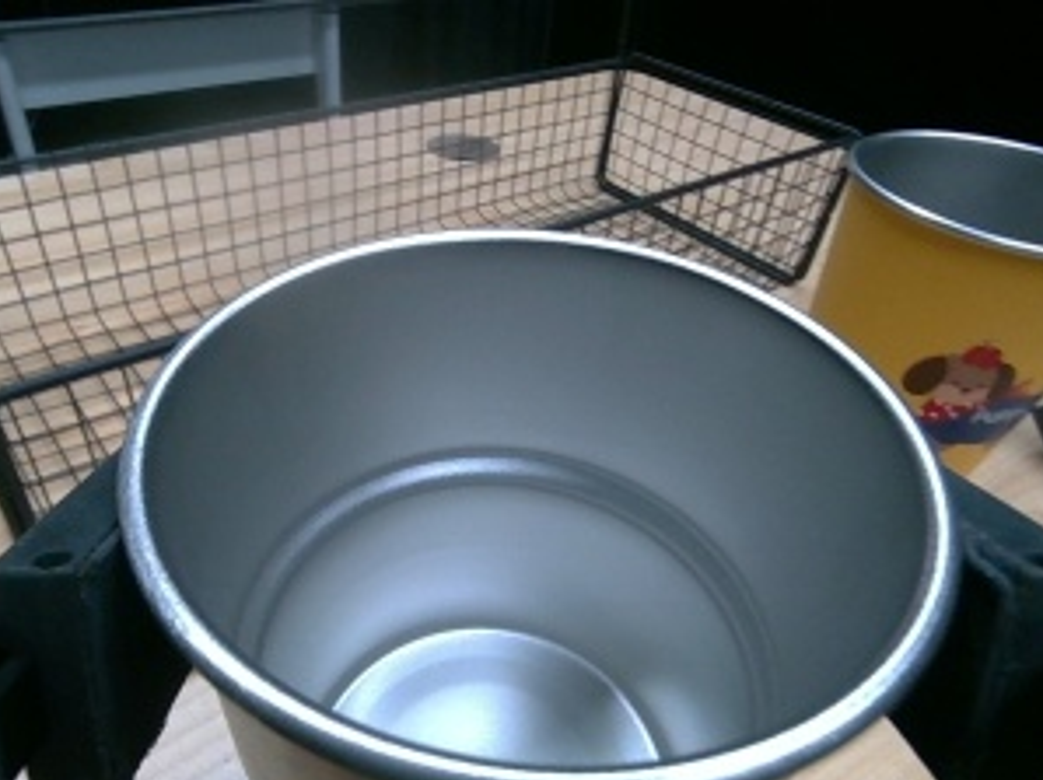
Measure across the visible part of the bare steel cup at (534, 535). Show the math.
Real size ≈ 6.6 cm
Edge pixels: (124, 535), (953, 535)
Apparent size = 953 − 124 = 829 px
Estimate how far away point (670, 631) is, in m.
0.103
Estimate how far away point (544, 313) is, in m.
0.094
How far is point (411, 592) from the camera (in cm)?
11.5
